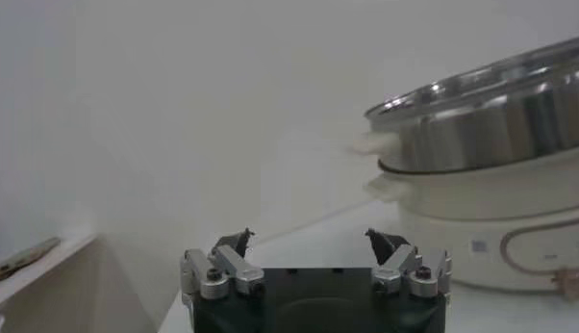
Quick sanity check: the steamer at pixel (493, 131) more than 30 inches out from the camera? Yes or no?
No.
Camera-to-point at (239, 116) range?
26.1 inches.
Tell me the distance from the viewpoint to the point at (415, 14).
25.1 inches.
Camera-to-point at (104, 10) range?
23.5 inches.
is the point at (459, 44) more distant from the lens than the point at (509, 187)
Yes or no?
Yes.
